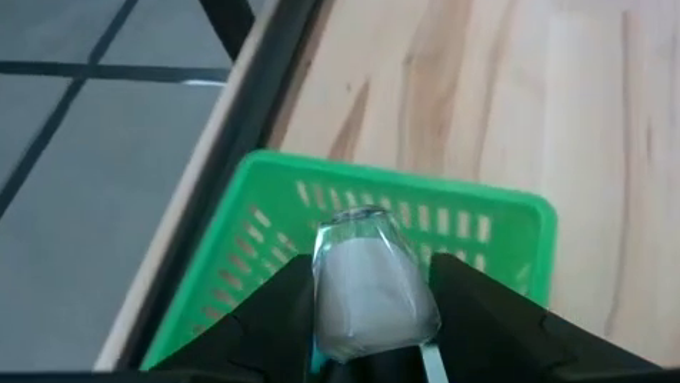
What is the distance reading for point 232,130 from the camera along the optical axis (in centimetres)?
26.1

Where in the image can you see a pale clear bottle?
[365,286]

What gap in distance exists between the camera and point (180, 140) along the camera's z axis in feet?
4.965

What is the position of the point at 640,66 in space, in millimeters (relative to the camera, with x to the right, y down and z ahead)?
(149, -62, 228)

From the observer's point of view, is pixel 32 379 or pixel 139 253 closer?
pixel 32 379

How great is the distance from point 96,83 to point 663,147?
6.419 ft

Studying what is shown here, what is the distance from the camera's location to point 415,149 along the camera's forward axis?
236 mm

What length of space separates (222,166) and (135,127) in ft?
4.960

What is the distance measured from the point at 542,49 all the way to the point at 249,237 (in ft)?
0.602

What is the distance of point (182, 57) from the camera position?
67.98 inches

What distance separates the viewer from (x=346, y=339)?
89 mm

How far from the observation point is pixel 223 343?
0.210 feet

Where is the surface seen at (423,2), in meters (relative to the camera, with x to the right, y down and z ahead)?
(0.052, -0.119, 0.288)

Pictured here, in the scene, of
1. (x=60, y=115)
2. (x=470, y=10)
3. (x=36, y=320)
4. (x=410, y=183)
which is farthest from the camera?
(x=60, y=115)

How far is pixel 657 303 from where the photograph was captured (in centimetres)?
17.5

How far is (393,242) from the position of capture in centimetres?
10.1

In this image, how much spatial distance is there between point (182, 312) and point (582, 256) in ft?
0.519

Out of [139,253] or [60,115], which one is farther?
[60,115]
